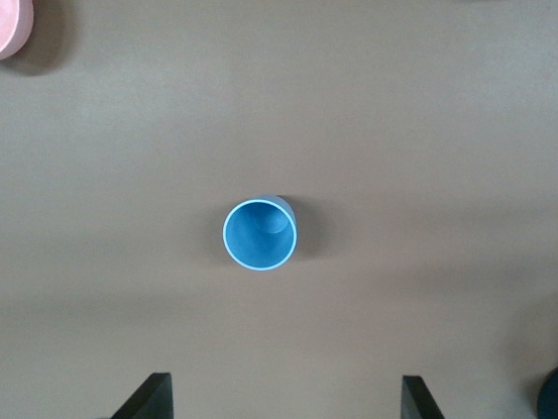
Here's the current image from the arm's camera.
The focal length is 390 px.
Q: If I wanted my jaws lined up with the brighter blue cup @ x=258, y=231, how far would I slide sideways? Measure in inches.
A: My estimate is 2.5 inches to the left.
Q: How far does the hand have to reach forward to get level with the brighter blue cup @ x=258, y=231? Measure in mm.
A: 363 millimetres from the fingertips.
